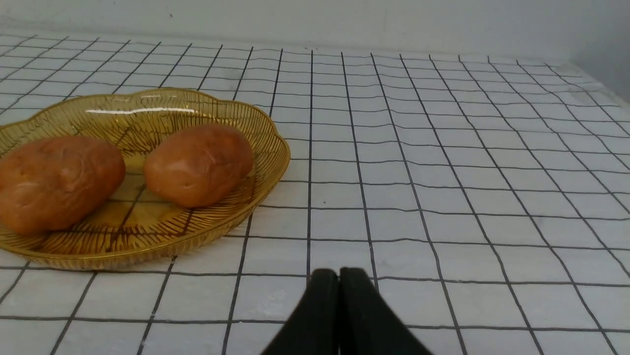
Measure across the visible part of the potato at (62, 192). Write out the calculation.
Actual size ≈ 6.7 cm
Endpoints: (58, 137), (65, 229)
Apparent size = √((65 - 58)² + (229 - 137)²) = 92 px
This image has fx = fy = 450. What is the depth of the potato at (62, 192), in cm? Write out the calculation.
Distance = focal length · actual size / apparent size = 450 · 6.7 / 92 = 32.8 cm
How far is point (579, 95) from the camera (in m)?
0.613
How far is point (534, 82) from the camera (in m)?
0.649
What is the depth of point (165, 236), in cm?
34.1
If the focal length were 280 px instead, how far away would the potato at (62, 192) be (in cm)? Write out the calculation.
Distance = focal length · actual size / apparent size = 280 · 6.7 / 92 = 20.4 cm
